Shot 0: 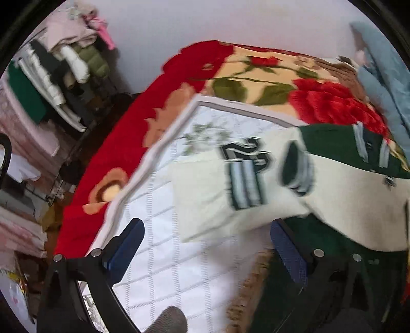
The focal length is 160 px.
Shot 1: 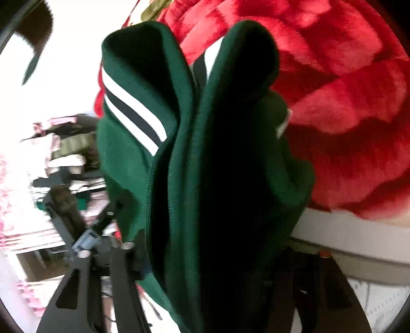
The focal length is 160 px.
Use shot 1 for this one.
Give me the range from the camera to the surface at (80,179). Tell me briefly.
Somewhere near 1.24 m.
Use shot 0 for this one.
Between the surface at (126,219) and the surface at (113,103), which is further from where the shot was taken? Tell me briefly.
The surface at (113,103), I'd say.
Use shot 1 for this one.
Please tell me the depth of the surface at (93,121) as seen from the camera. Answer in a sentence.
It's roughly 1.37 m from the lens.
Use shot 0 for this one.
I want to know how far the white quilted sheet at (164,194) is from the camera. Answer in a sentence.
I'd say 0.35 m.
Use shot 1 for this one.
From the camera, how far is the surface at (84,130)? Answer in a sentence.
It's roughly 1.38 m from the lens.
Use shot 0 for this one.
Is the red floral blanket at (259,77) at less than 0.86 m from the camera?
Yes.
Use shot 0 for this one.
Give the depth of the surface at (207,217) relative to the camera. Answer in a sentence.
Its depth is about 0.31 m.
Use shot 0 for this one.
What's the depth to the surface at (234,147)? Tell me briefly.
0.38 m, roughly.
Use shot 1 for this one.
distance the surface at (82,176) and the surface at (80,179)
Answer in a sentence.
It's about 0.04 m.
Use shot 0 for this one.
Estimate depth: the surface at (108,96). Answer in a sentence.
The surface at (108,96) sits about 1.38 m away.
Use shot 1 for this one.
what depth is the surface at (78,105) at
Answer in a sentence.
The camera is 0.97 m from the surface at (78,105).
